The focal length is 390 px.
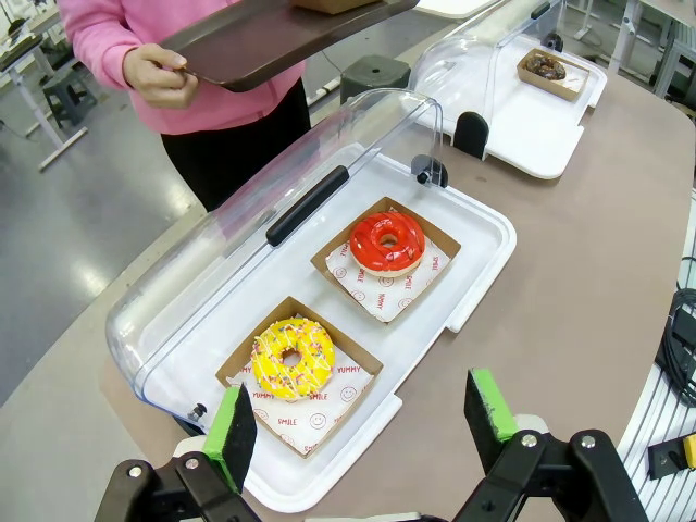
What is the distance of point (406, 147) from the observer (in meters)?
0.456

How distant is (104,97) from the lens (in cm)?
270.2

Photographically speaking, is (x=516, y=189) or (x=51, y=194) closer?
(x=516, y=189)

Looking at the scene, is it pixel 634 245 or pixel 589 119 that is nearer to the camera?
pixel 634 245

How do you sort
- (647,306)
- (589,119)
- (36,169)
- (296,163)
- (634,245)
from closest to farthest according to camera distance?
(296,163) < (647,306) < (634,245) < (589,119) < (36,169)

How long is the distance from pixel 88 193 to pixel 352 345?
2344 millimetres

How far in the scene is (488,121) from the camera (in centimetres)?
57.9

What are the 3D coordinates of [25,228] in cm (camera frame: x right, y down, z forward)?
(-212.9, -25.1, 197.1)

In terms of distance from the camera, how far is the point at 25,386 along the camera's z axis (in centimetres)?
140.9

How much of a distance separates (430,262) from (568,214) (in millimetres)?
240

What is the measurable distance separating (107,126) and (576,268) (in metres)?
3.053

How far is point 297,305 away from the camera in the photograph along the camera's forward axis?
18.08 inches

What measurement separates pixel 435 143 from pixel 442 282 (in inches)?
6.93

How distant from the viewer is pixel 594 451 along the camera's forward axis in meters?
0.086

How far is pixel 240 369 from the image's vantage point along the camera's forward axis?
1.444 ft

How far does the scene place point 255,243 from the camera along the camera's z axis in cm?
32.5

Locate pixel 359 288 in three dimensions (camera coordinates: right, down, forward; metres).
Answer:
(0.015, 0.027, 0.486)

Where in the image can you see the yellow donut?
(293,359)
